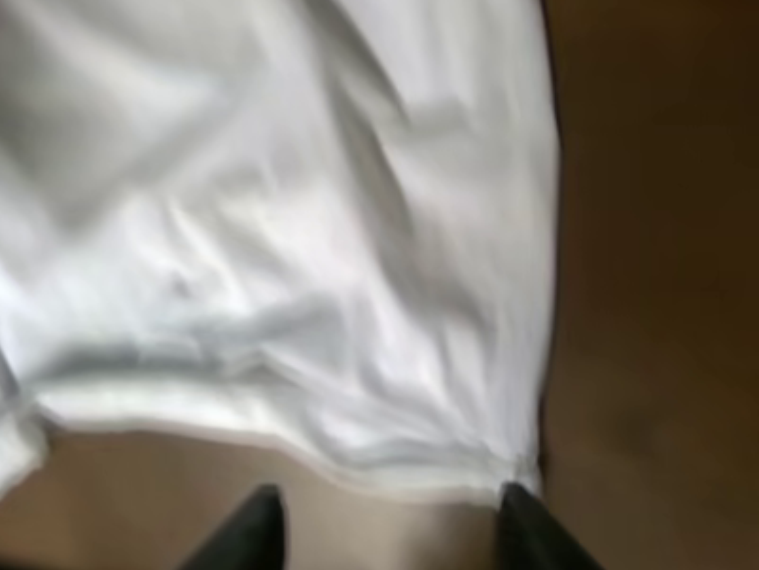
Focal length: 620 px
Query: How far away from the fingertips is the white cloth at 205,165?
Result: 28.5 cm
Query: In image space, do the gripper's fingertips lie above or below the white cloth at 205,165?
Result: below
